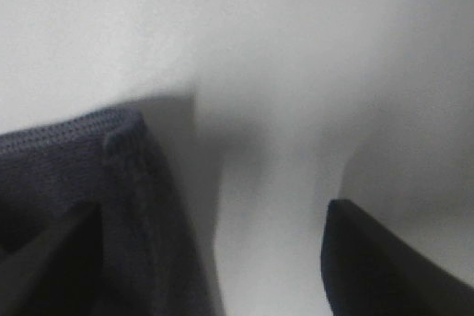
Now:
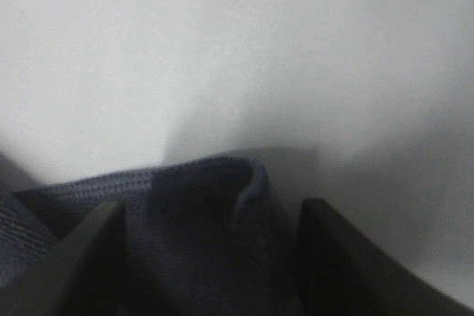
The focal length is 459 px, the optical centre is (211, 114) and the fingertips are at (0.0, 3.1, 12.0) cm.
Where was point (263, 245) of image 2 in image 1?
[138, 180]
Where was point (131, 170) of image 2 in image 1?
[21, 130]
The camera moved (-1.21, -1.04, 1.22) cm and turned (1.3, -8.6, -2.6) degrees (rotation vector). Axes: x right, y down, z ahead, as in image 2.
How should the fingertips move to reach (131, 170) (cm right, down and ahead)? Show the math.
In image 1: (21, 130)
Lens distortion: small
With the camera's turn undone = (21, 130) rotated by (-1.3, 8.6, 2.6) degrees = (97, 133)
Parallax in y = 133 - 170 = -37 px
Pixels from centre = 133 - 114 = 19 px
Depth = (focal length × move down - pixels from centre × move ahead) / parallax = (459 × (-1.04) - 19 × 1.22) / (-37) = (-477.36 - 23.18) / (-37) = -500.54 / (-37) = 13.5 cm
Right of the camera = (x - centre x) × depth / focal length = (131 - 211) × 13.5 / 459 = -2.4 cm
Down from the camera = (y - centre y) × depth / focal length = (170 - 114) × 13.5 / 459 = 1.6 cm
From the fingertips = (right, down, depth) - fingertips = (-2.4, 1.6, 13.5) - (0.0, 3.1, 12.0) = (-2.4, -1.5, 1.5) cm
Would closing now pinch that exact spot? no
